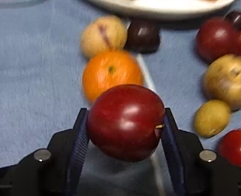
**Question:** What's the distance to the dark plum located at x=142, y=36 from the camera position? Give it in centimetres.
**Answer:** 18.6 centimetres

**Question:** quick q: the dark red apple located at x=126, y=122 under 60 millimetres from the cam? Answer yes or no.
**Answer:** no

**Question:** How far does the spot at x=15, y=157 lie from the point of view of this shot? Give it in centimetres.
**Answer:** 14.6 centimetres

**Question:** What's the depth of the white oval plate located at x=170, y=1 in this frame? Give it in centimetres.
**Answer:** 23.2 centimetres

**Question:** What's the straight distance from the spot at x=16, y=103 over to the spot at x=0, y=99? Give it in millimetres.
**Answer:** 16 millimetres

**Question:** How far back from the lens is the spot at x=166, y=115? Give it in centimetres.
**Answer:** 10.8 centimetres

